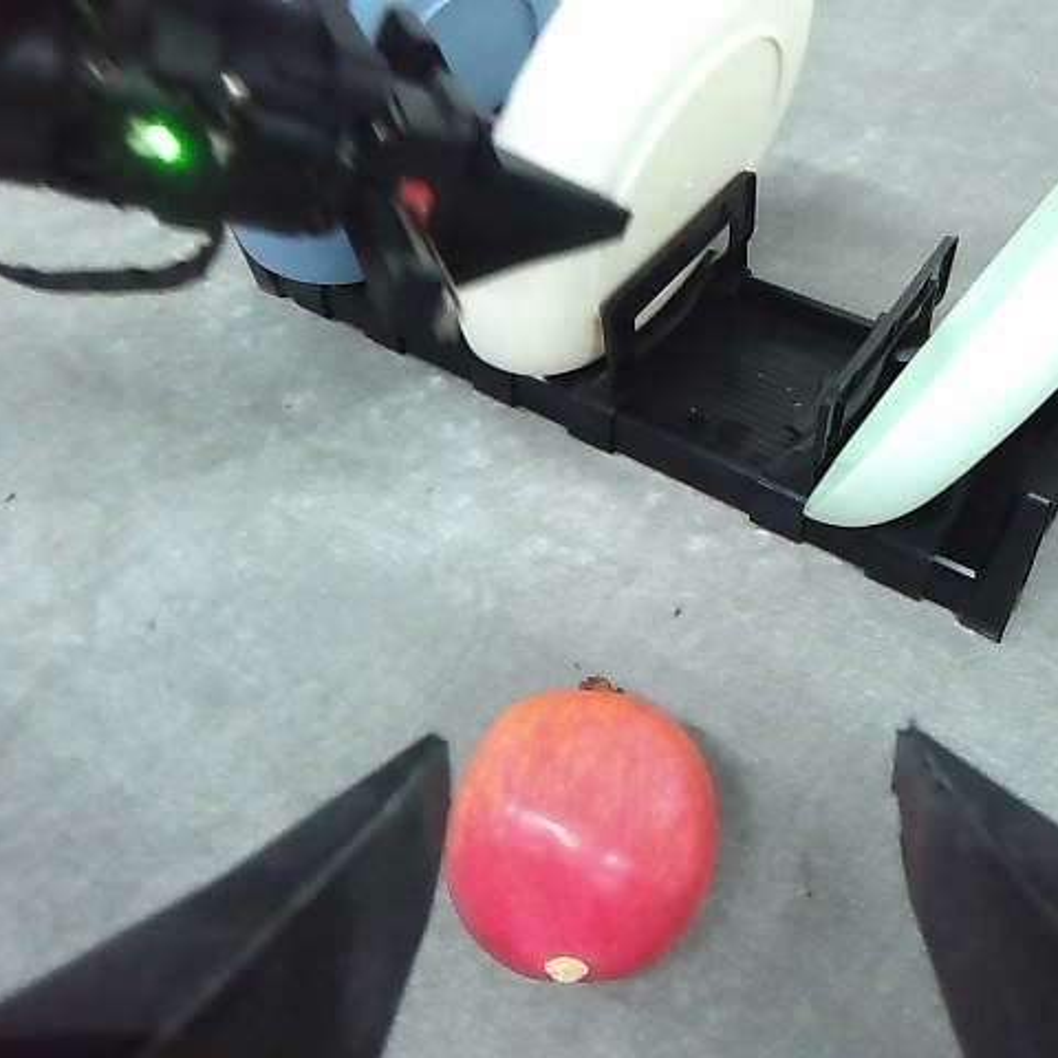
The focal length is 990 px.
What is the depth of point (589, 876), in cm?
25.6
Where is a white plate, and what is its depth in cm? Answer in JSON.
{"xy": [655, 131], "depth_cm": 31.8}
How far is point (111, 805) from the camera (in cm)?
34.4
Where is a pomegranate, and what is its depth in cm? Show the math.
Position in the image: (583, 827)
Opposite edges: (581, 682), (581, 981)
Span in pixels = 981 - 682 = 299 px
Real span: about 8.0 cm
Depth = focal length * real span / span in pixels = 990 * 8.0 / 299 = 26.5 cm
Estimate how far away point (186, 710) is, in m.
0.365
